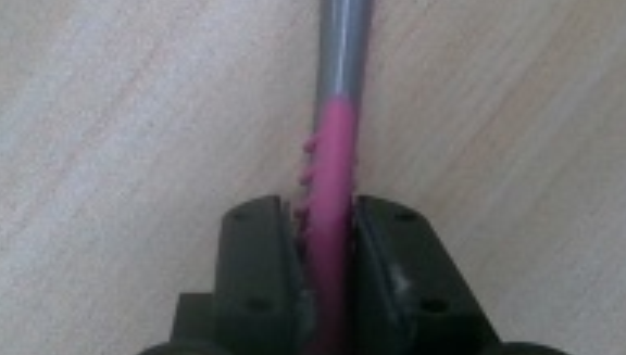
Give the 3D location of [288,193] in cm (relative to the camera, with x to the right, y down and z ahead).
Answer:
(-0.4, 0.2, 10.1)

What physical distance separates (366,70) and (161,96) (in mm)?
32

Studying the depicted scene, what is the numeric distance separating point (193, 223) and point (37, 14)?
0.133 ft

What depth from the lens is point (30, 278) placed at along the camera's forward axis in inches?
4.28

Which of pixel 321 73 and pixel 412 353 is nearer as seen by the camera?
pixel 412 353

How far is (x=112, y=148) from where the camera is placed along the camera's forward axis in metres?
0.110

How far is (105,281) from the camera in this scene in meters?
0.110

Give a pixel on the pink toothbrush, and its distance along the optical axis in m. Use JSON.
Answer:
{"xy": [343, 30], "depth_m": 0.108}

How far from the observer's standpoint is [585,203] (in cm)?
11.6

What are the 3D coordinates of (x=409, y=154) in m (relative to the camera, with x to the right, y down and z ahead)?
(0.015, -0.003, 0.114)

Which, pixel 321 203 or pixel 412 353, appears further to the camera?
pixel 321 203

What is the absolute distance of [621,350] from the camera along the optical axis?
0.117m

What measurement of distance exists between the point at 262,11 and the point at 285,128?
19mm

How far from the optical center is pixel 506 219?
0.115m

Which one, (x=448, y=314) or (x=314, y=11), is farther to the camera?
(x=314, y=11)

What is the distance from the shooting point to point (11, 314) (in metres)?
0.108

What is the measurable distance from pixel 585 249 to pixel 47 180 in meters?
0.086

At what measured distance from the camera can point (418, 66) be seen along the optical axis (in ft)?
0.374
